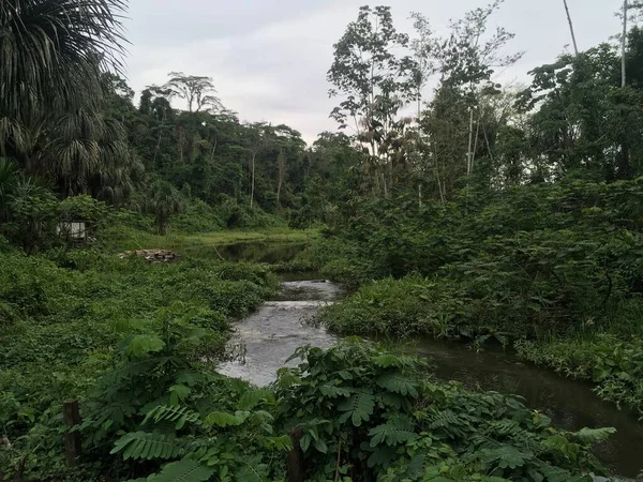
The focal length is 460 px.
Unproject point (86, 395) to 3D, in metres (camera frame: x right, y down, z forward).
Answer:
(-1.86, 1.22, 3.62)

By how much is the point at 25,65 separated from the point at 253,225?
121ft

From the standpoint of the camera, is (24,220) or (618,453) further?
(24,220)

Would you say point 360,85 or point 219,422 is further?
point 360,85

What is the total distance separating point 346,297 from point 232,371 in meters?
5.51

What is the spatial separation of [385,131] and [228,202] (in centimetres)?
2431

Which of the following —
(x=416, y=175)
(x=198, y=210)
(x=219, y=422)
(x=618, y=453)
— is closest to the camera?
(x=219, y=422)

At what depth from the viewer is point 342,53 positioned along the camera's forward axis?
21141mm

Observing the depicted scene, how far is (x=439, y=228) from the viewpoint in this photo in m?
12.2

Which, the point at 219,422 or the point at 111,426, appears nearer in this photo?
the point at 219,422

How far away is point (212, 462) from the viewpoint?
2.38 metres

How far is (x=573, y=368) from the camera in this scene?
6.07 meters

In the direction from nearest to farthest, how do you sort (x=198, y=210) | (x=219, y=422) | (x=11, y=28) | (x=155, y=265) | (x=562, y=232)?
(x=219, y=422), (x=11, y=28), (x=562, y=232), (x=155, y=265), (x=198, y=210)

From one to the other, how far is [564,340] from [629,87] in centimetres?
899

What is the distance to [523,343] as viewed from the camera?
705 cm

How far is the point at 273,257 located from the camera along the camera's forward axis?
76.8ft

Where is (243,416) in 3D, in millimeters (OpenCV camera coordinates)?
(-419, 945, 2473)

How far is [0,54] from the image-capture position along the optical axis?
5719mm

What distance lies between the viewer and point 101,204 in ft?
48.9

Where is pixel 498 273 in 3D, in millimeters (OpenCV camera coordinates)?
(2822, 520, 7293)

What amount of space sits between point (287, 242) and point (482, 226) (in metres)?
26.2

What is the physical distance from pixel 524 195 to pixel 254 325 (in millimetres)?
6102

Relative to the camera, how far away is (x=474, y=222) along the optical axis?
10617 mm
